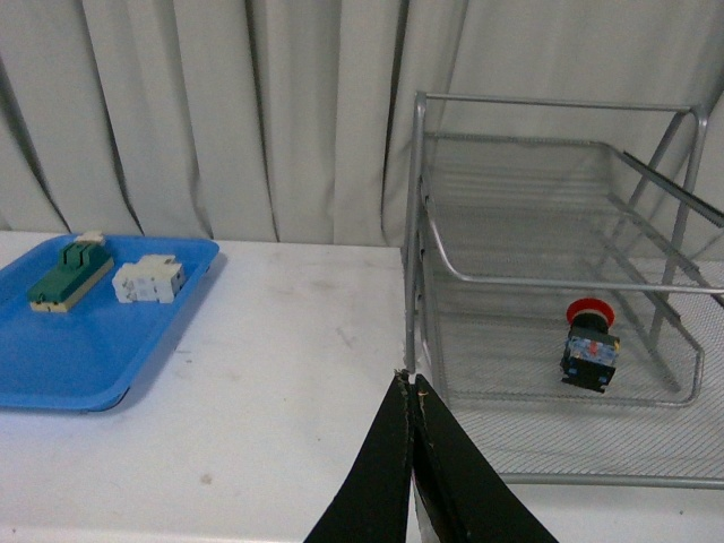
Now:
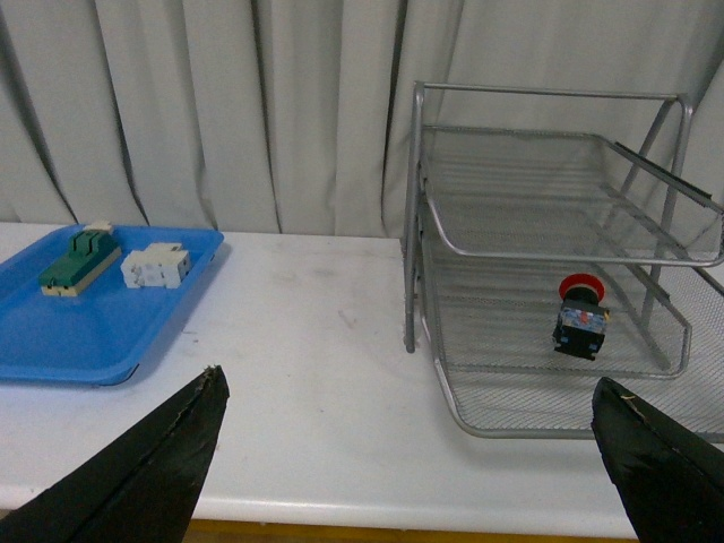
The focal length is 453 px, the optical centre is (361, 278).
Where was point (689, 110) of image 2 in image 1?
[703, 122]
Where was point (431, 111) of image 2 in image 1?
[433, 118]
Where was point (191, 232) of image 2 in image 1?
[186, 242]
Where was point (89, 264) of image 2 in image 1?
[80, 277]
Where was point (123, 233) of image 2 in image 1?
[116, 244]
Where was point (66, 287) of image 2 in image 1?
[55, 303]
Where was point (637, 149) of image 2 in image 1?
[647, 161]
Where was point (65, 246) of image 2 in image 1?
[55, 258]
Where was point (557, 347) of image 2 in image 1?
[564, 378]
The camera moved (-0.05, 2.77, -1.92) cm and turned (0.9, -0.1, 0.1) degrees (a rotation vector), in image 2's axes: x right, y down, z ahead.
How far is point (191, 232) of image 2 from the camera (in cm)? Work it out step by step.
Same point in image 1: (186, 242)
Lens distortion: small
Without the rotation = (186, 242) rotated by (-0.9, 0.1, -0.1) degrees = (187, 249)
Shift in y = 249 - 232 = 17 px
Pixels from centre = 249 - 278 = -29 px
Depth = (focal length × move down - pixels from centre × move ahead) / shift = (453 × 2.77 - (-29) × (-1.92)) / 17 = (1254.81 - 55.68) / 17 = 1199.13 / 17 = 70.5 cm
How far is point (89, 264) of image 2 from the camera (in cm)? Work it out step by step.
Same point in image 1: (80, 277)
Lens distortion: small
Without the rotation = (80, 277) rotated by (-0.9, 0.1, -0.1) degrees = (81, 285)
Shift in y = 285 - 264 = 21 px
Pixels from centre = 285 - 278 = 7 px
Depth = (focal length × move down - pixels from centre × move ahead) / shift = (453 × 2.77 - 7 × (-1.92)) / 21 = (1254.81 - (-13.44)) / 21 = 1268.25 / 21 = 60.4 cm
